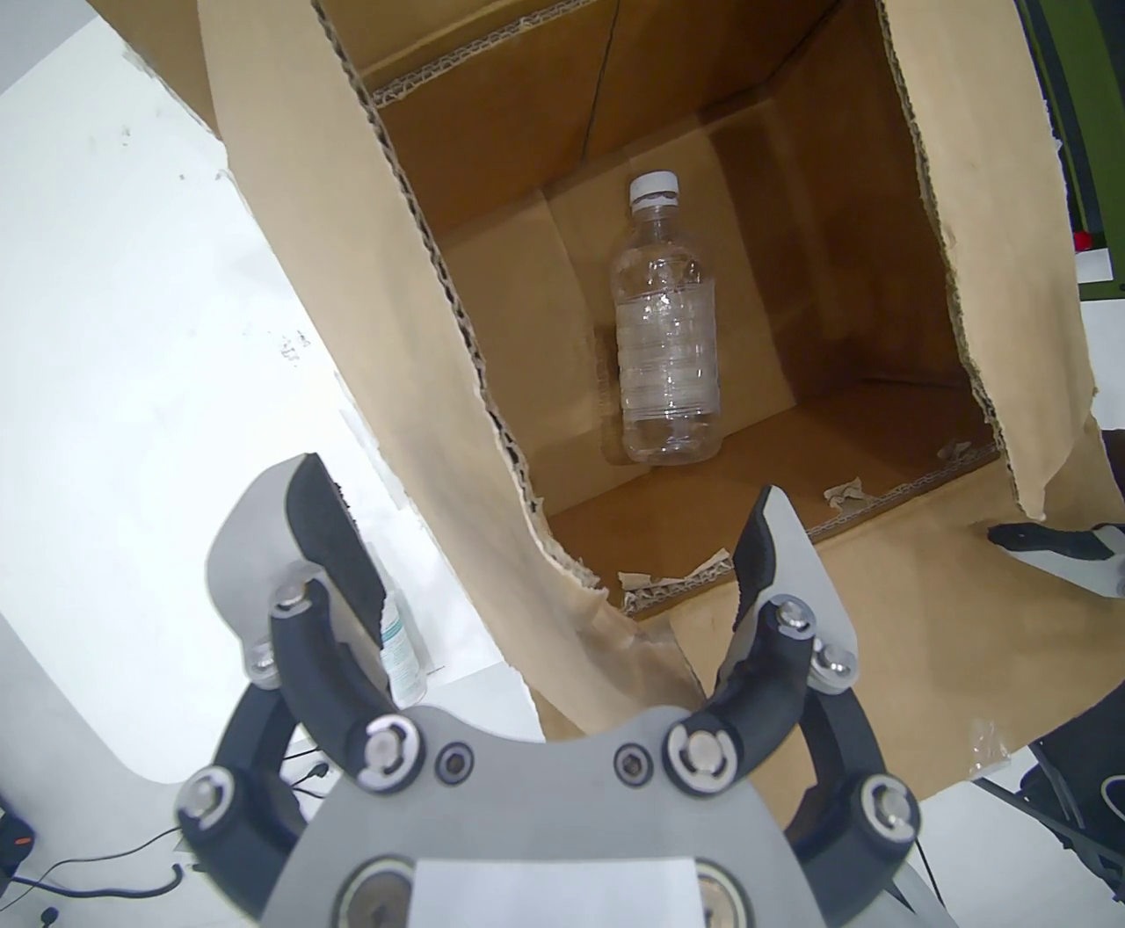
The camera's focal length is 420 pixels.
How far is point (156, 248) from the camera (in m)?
0.284
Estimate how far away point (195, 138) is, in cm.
26.8
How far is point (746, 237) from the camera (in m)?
0.293
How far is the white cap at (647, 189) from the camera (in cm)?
24.9
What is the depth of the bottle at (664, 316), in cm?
25.9
